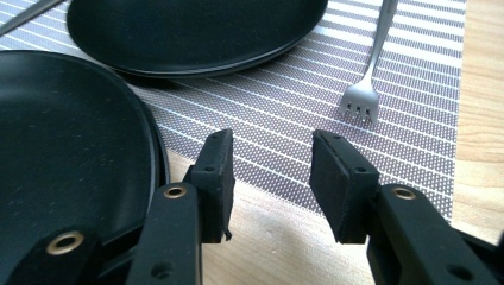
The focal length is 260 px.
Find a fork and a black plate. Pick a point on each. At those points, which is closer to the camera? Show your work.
Fork: pixel (359, 99), depth ≈ 16.9 cm
Black plate: pixel (172, 38), depth ≈ 20.7 cm
Comparison: 16.9 < 20.7
Closer: fork
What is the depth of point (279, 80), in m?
0.189
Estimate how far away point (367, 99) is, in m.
0.168
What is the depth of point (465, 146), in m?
0.152
